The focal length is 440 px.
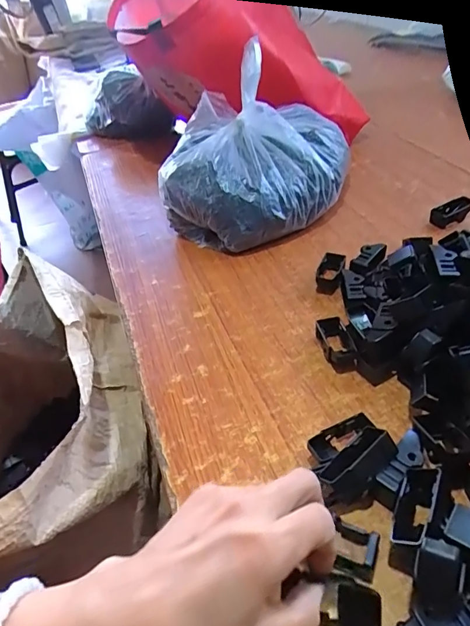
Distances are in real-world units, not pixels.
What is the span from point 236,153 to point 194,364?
0.255m

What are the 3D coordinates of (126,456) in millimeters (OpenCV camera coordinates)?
(-97, 128, 393)

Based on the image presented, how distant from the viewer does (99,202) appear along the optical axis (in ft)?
2.052

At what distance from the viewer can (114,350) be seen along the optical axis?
1.628 ft

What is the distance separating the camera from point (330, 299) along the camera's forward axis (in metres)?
0.437

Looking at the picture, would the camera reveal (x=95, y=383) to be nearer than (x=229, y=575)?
No

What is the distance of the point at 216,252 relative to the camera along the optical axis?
510mm

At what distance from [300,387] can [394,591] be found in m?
0.150

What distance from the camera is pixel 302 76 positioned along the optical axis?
23.30 inches

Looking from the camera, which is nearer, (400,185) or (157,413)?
(157,413)

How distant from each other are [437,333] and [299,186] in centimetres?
24.6

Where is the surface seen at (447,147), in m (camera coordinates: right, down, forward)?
(0.320, -0.249, 0.664)

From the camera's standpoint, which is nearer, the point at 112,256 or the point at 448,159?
the point at 112,256

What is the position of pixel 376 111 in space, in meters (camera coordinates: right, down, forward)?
(0.350, -0.500, 1.093)

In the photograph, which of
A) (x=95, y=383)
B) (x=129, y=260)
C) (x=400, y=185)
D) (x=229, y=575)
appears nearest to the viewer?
(x=229, y=575)

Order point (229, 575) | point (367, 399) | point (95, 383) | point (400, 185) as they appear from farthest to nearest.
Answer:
point (400, 185) > point (95, 383) > point (367, 399) > point (229, 575)

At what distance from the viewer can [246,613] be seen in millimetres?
187

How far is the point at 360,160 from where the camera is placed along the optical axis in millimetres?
657

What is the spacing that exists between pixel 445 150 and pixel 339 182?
0.238 meters

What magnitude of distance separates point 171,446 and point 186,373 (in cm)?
7.0

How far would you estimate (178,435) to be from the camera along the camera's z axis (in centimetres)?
33.3

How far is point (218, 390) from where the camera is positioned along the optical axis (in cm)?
36.3

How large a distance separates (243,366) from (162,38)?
402mm
